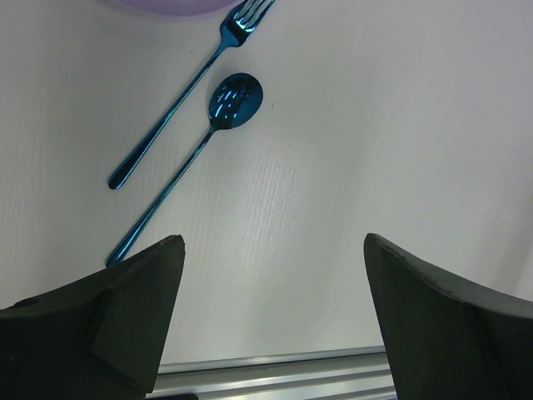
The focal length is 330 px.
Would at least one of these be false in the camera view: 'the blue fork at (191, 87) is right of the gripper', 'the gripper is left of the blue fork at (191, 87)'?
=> yes
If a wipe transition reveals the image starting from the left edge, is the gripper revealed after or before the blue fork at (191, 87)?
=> after
